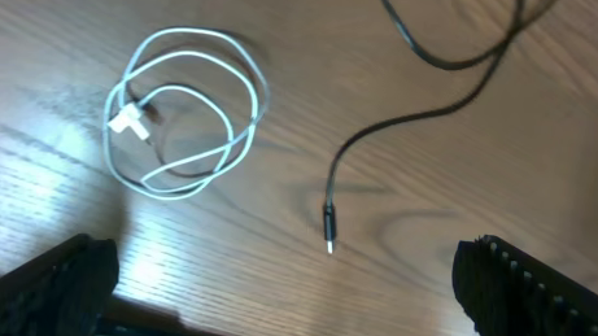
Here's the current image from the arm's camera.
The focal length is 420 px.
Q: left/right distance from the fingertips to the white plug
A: Left by 5.1 in
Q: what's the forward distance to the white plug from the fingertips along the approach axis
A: Around 8.9 in
